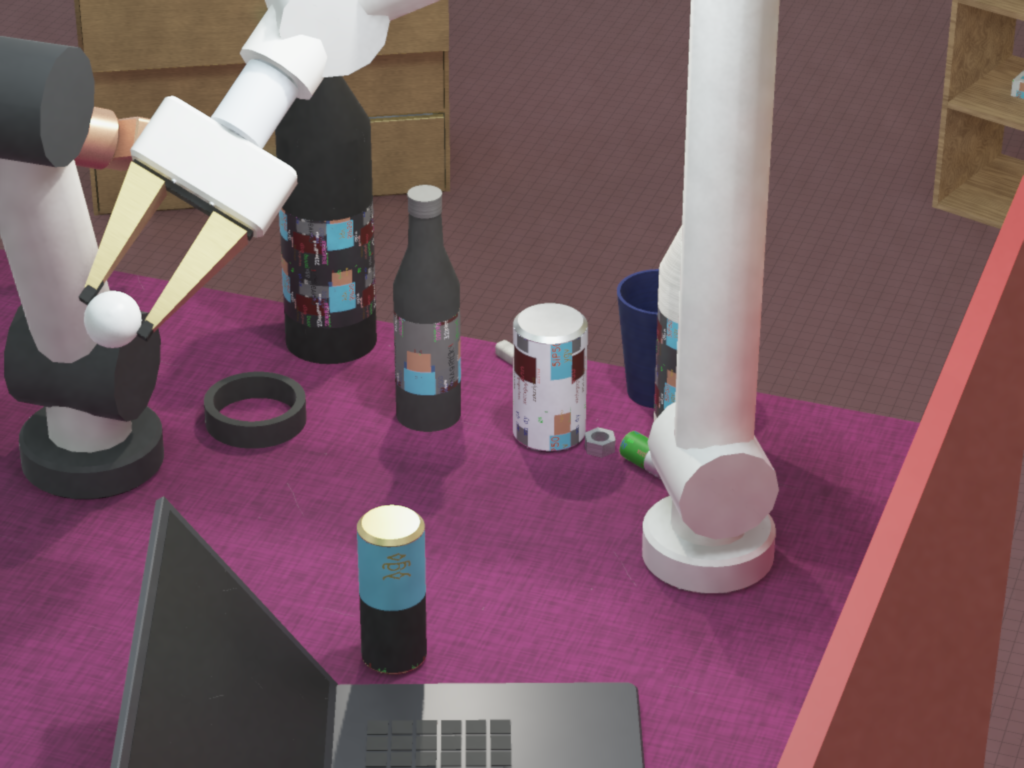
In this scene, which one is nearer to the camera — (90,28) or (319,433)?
(319,433)

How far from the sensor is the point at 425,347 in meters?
2.401

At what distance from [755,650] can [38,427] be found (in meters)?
0.679

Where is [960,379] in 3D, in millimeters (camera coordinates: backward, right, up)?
(-1965, 329, 3)

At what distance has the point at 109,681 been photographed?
2.143m

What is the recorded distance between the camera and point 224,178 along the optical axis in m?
2.038

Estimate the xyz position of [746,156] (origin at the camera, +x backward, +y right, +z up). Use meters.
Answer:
(-2.047, 0.179, 0.174)

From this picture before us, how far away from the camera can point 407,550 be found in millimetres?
2085

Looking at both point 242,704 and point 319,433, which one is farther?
point 319,433

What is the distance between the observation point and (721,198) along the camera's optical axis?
2.065 m

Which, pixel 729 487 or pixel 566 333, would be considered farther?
pixel 566 333

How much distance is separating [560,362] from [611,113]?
6.971ft

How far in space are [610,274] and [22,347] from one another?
178.2 cm

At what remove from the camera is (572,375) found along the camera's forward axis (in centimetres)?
238.1

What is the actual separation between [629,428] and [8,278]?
66.9 centimetres

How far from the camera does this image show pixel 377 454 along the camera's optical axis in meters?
2.418

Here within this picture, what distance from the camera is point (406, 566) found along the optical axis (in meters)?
2.093

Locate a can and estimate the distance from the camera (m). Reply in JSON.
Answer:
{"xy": [392, 589], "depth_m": 2.101}
